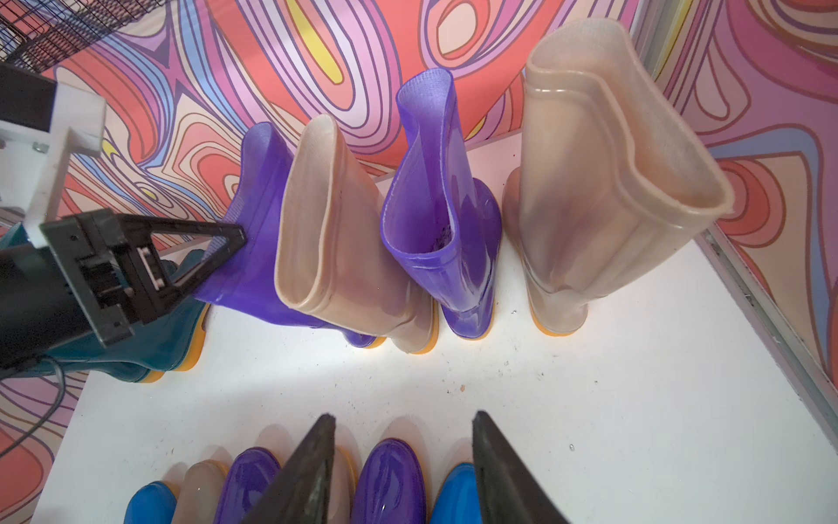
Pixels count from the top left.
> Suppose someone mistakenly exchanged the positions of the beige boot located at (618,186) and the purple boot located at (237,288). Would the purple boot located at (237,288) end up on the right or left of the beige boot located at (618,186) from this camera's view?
right
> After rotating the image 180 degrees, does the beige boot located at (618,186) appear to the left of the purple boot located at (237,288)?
yes
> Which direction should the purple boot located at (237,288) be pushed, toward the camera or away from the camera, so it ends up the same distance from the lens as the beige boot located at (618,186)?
toward the camera
